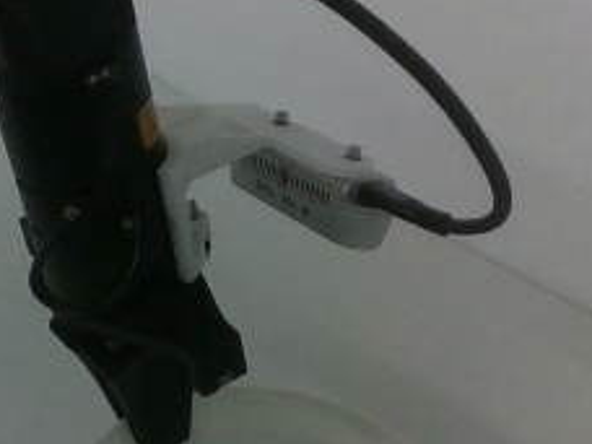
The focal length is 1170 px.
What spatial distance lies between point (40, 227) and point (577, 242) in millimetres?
340

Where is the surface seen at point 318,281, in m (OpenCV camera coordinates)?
(0.012, 0.033, 0.659)

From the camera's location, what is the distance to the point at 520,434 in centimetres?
59.1

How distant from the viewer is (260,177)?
1.509 feet

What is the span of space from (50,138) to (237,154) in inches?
3.11

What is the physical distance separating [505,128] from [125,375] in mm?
286

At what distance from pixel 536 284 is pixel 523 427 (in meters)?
0.105

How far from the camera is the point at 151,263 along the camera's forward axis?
425 millimetres

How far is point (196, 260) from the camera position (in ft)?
1.437

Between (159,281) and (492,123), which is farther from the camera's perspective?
(492,123)

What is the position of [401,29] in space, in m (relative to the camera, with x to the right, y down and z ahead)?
(0.056, -0.104, 0.668)

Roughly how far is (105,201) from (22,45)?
65mm

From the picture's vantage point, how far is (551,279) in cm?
67.9

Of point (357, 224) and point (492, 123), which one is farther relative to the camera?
point (492, 123)

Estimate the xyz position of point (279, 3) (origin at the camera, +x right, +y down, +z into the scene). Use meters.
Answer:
(-0.011, -0.129, 0.720)

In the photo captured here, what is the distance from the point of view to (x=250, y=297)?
2.111 ft

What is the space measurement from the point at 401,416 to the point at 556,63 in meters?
0.190

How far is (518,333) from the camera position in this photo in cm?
64.3

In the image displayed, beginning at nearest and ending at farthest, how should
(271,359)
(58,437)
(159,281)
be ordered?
(159,281)
(58,437)
(271,359)

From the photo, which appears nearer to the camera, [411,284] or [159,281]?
[159,281]

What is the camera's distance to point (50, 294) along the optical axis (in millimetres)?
431

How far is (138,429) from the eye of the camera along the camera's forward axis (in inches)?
19.10

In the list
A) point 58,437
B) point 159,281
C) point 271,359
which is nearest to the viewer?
point 159,281
